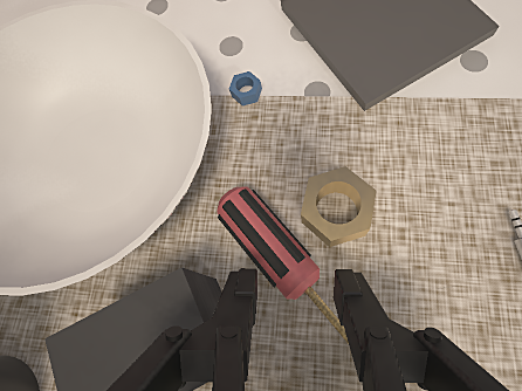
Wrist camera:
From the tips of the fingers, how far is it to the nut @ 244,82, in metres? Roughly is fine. approx. 0.12m
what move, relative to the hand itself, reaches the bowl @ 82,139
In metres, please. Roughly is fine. 0.12m to the left, 0.04m up, 0.08m forward
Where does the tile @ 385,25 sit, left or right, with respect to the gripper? right
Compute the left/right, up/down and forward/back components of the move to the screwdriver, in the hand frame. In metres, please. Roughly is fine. 0.01m to the left, 0.00m up, 0.02m forward
